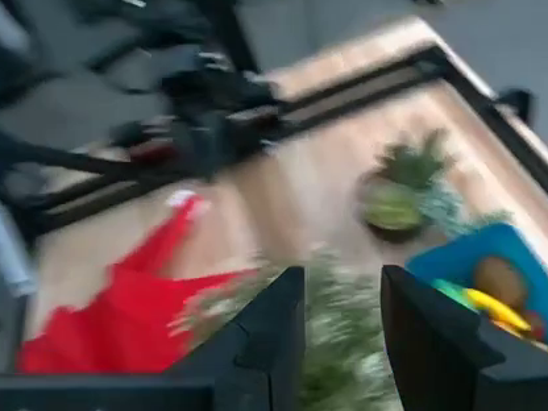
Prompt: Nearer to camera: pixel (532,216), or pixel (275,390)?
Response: pixel (275,390)

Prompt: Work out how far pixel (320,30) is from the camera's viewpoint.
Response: 2.383 meters

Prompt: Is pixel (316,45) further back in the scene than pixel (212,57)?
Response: yes

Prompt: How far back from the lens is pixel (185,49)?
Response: 0.464 meters

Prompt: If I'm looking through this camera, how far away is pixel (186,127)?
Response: 0.471 meters

